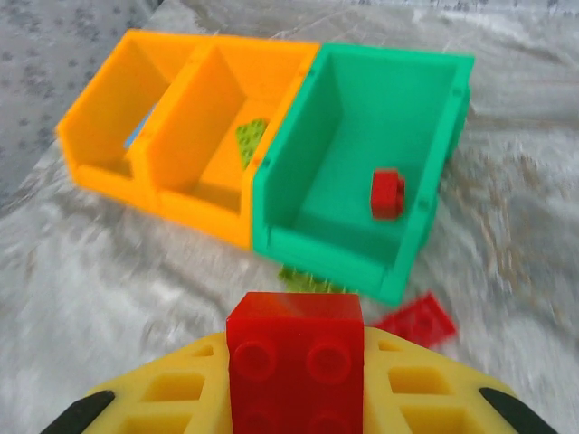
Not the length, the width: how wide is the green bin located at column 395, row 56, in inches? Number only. 4.8
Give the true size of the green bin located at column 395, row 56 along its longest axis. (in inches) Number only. 7.3
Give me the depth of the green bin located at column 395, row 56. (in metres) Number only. 0.269
